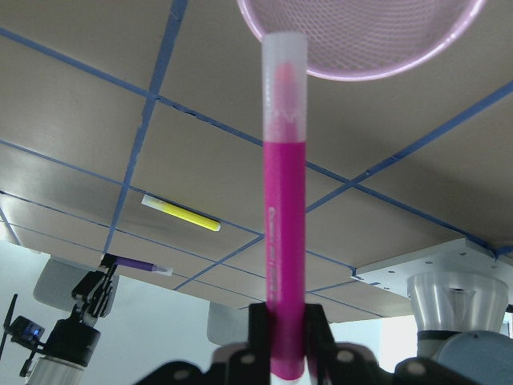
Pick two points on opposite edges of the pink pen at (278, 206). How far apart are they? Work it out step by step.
Real span ~ 1.5 cm
Edge pixels: (264, 206), (304, 206)
Span in pixels = 304 - 264 = 40 px
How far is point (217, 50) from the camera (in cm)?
29.7
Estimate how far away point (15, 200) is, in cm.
69.6
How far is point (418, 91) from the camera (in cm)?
29.4
